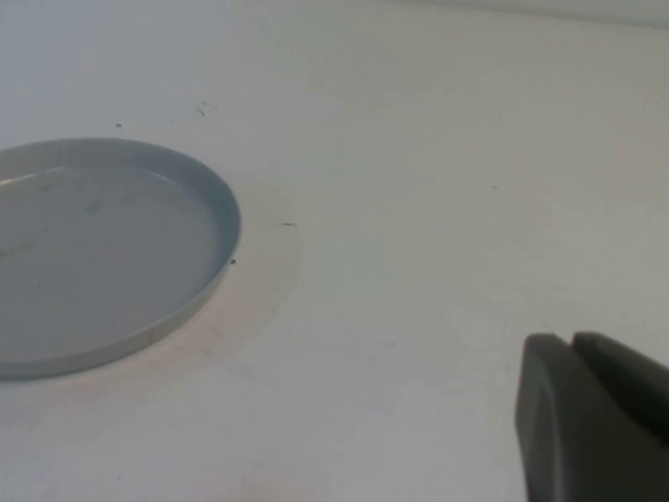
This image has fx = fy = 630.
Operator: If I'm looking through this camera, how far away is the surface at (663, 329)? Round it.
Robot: 33cm.
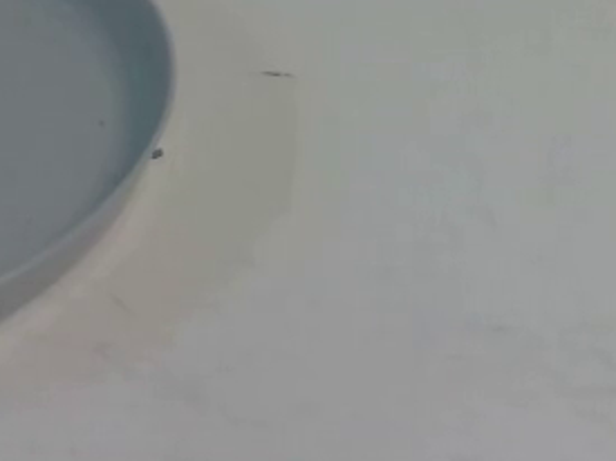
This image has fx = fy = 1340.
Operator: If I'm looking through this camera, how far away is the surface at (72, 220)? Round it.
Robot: 32cm.
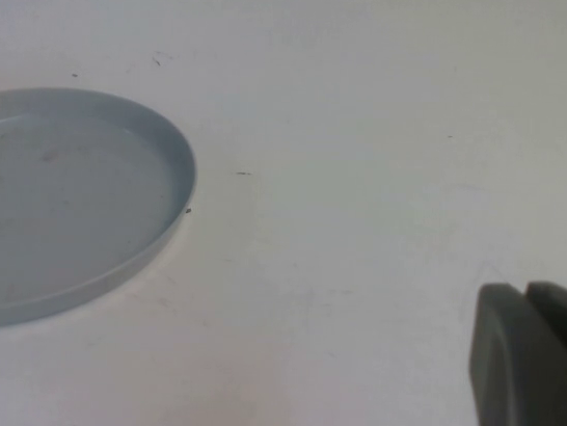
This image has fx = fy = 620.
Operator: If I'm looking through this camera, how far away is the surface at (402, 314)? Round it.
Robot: 30cm.
